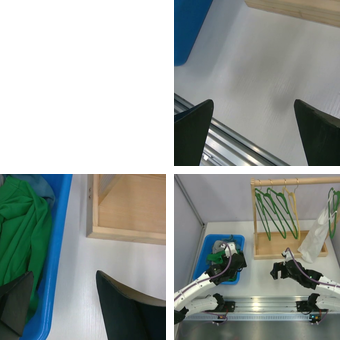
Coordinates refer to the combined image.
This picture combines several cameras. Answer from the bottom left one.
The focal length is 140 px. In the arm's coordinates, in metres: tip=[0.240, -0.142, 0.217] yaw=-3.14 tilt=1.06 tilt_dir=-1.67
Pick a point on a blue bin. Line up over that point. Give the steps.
Blue bin: at (55, 253)
Spot straight below the gripper: (56, 277)
Error right in the picture ~ -0.003 m
Error up in the picture ~ 0.040 m
Picture right, in the arm's axes = (cos(yaw), sin(yaw)) = (cos(-3.14), sin(-3.14)) = (-1.000, -0.002)
Picture up, in the arm's axes = (-sin(yaw), cos(yaw)) = (0.002, -1.000)
Move = error right * picture right + error up * picture up = -0.003 * (-1.000, -0.002) + 0.040 * (0.002, -1.000) = (0.003, -0.040) m
Target = tip + move = (0.240, -0.142) + (0.003, -0.040) = (0.243, -0.182) m
Length of the move = sqrt(0.003**2 + (-0.040)**2) = 0.040 m
Lined up to begin with (within 0.02 m)? 0.040 >= 0.02, so no
